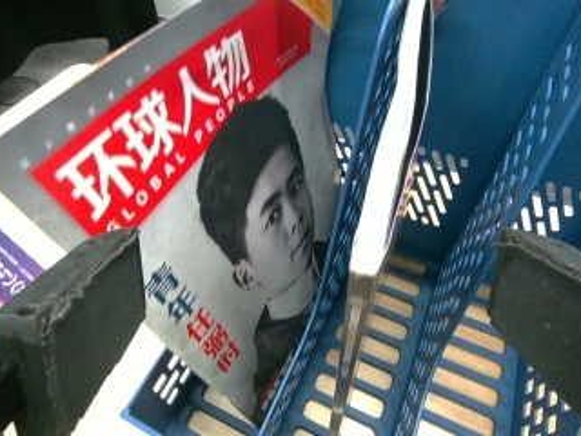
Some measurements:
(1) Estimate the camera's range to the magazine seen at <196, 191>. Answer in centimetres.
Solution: 20.8 cm
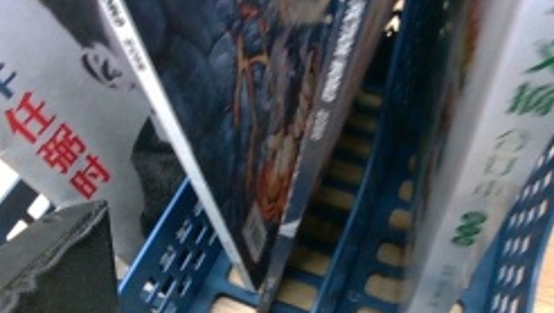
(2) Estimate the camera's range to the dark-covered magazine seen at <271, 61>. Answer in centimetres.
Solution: 24.5 cm
